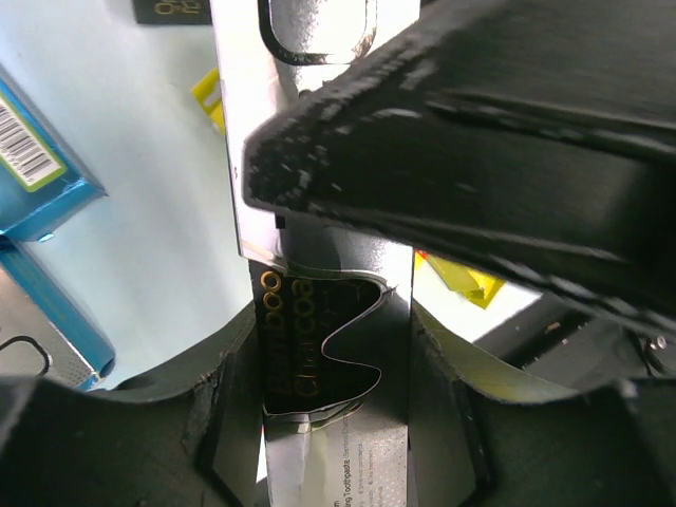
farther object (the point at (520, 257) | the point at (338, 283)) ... The point at (338, 283).
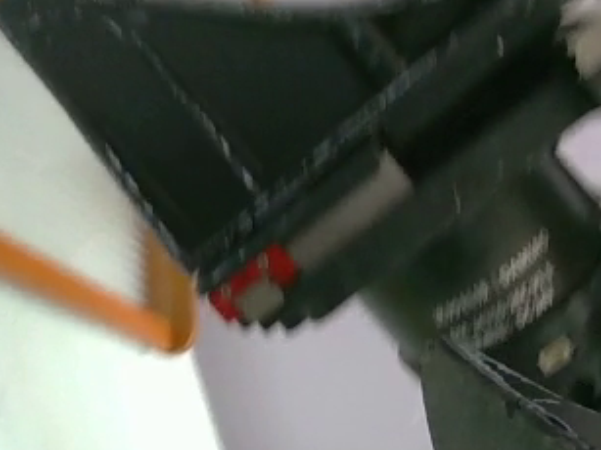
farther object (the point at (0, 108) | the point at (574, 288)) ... The point at (0, 108).
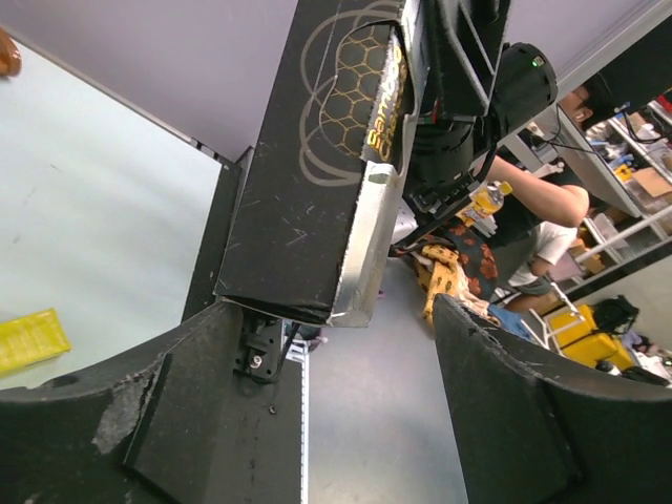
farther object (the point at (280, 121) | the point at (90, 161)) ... The point at (90, 161).
